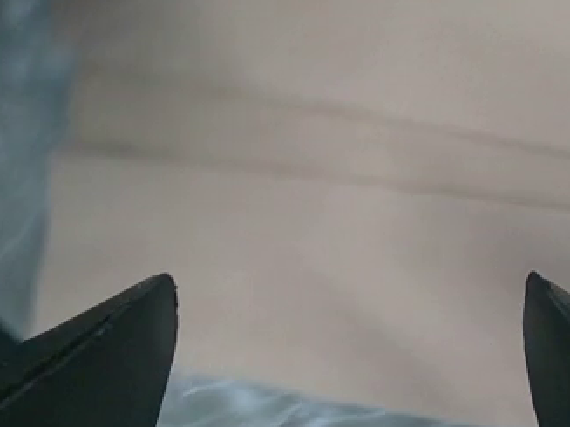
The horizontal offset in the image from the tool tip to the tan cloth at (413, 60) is 21 millimetres to the right.
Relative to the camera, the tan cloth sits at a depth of 272 millimetres.
